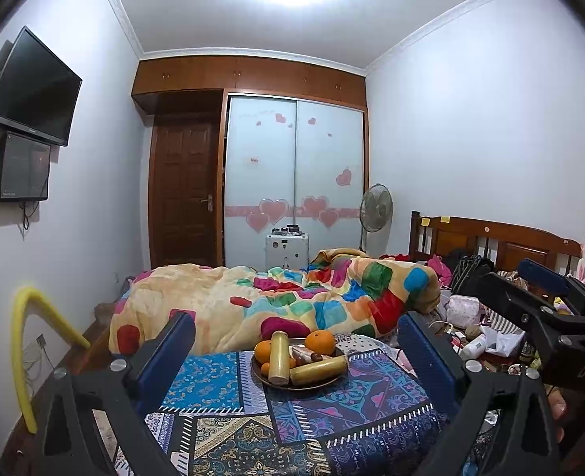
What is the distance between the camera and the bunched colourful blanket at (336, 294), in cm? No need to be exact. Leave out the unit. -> 98
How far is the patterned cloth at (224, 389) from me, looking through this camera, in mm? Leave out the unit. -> 373
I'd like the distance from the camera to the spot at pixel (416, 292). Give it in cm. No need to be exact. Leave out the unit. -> 79
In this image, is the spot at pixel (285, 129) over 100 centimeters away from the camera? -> Yes
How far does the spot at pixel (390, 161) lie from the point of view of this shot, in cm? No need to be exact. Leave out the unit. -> 211
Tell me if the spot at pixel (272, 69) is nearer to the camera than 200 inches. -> Yes
